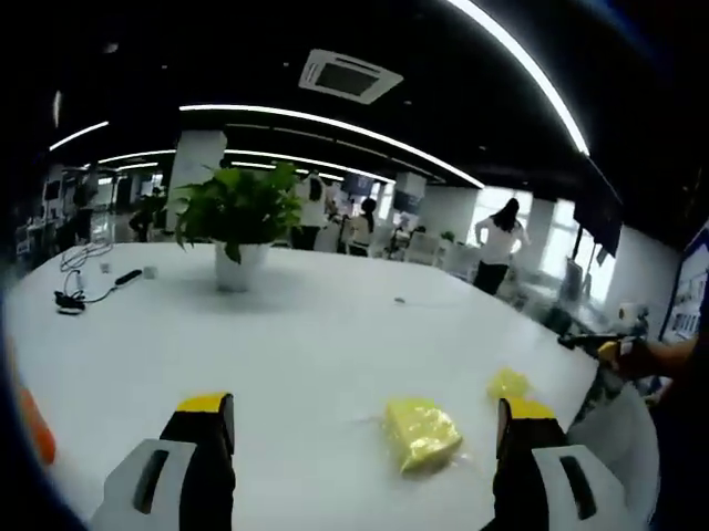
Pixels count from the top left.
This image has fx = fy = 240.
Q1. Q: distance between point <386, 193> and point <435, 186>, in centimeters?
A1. about 159.5 centimeters

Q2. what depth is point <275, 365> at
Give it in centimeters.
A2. about 32.7 centimeters

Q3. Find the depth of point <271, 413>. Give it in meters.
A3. about 0.241 meters

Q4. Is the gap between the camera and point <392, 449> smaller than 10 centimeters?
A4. no

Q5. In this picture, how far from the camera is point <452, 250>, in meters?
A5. about 3.633 meters

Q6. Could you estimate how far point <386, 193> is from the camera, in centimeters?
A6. about 594.8 centimeters

